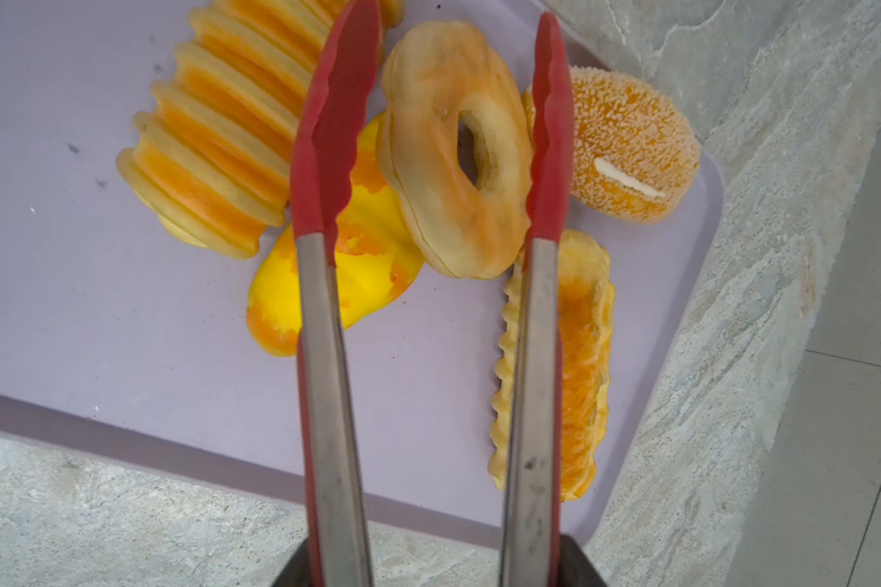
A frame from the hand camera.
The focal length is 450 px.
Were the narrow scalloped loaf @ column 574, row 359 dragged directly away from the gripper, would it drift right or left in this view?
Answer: Right.
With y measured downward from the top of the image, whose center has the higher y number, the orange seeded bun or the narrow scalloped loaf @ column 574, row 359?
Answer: The narrow scalloped loaf.
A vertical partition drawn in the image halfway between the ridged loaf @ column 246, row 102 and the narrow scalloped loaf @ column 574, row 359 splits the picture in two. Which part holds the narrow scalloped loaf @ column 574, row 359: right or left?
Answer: Right.
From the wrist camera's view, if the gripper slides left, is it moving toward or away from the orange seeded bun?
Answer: Away from.
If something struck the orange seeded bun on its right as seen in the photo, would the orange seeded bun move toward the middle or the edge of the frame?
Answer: The middle.
